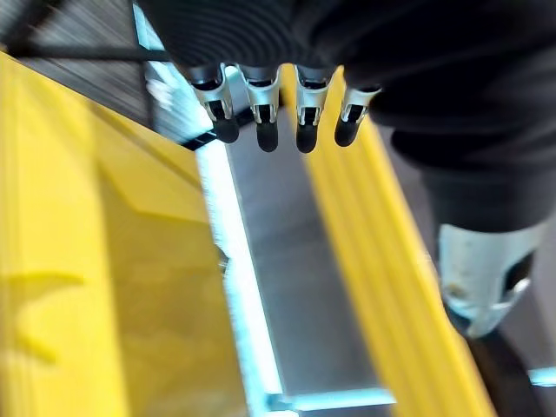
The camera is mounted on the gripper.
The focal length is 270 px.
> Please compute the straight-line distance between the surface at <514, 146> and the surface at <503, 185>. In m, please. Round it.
Approximately 0.07 meters.
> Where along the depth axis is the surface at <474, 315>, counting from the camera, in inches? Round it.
8 inches, roughly.
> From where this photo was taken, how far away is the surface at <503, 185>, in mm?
Roughly 118 millimeters.
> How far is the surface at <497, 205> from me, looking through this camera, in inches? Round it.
5 inches.
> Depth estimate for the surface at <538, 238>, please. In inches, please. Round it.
The camera is 6 inches from the surface at <538, 238>.
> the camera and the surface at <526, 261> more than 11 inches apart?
No.
